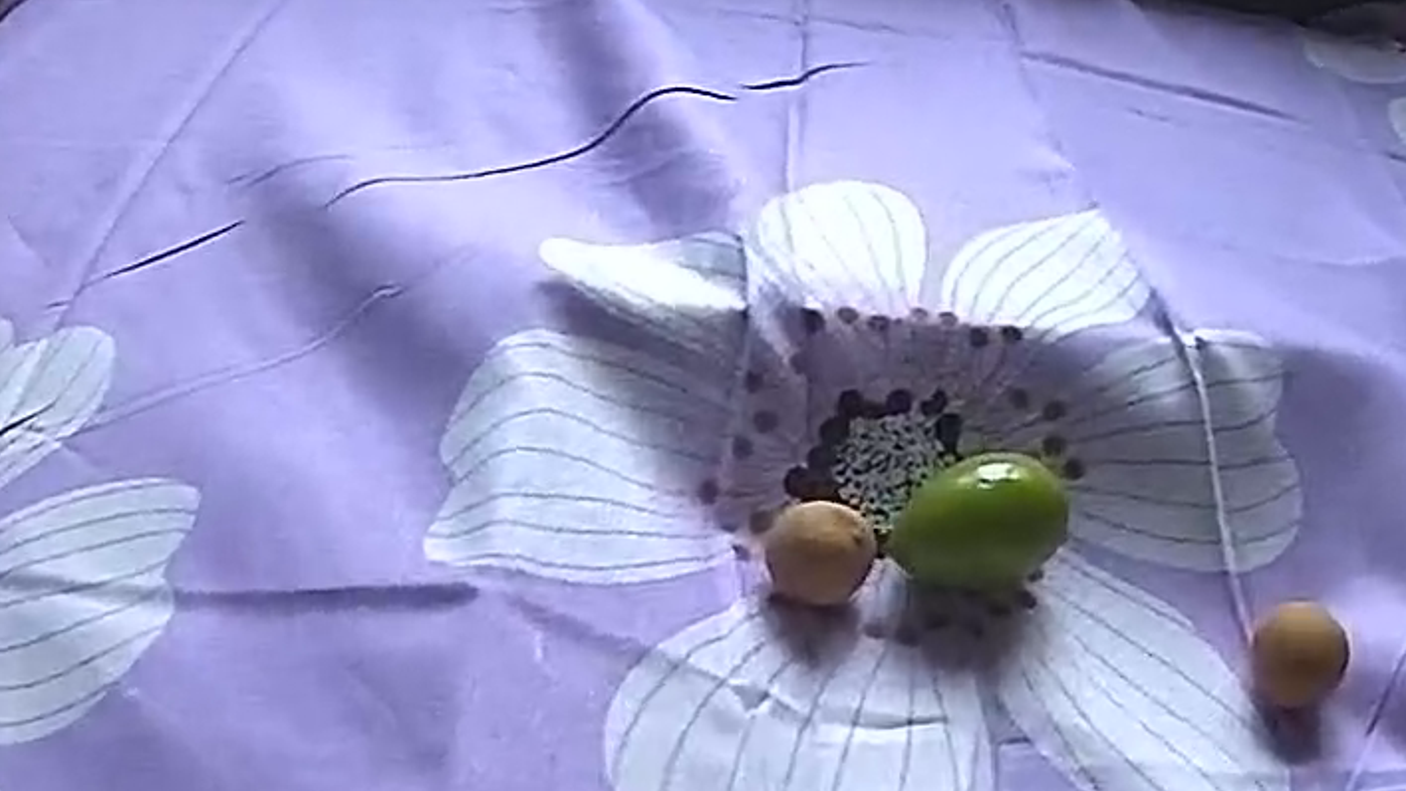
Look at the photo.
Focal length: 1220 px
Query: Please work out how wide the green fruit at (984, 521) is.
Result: ~4cm
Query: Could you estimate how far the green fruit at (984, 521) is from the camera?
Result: ~30cm
